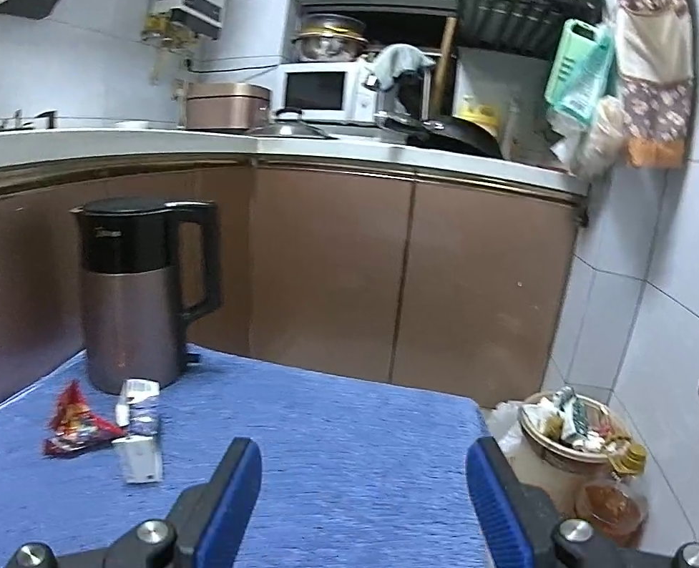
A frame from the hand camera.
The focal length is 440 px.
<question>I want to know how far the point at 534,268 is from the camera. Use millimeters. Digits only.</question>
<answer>1115</answer>
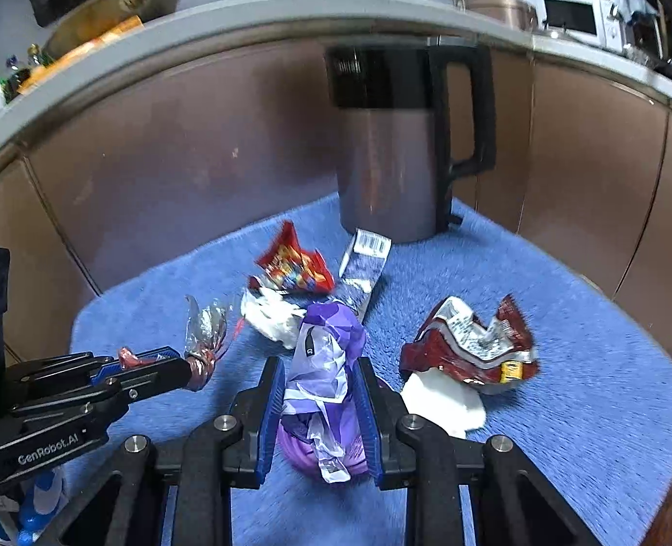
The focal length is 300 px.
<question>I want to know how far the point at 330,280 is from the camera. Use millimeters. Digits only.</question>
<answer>305</answer>
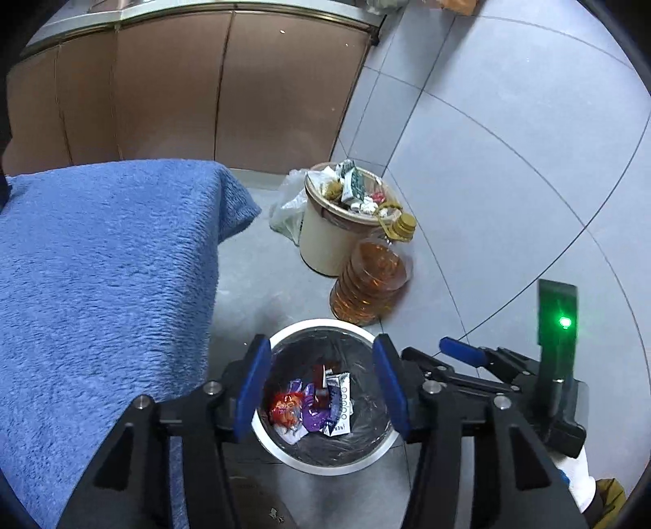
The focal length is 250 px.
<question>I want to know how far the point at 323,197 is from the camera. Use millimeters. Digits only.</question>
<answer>590</answer>
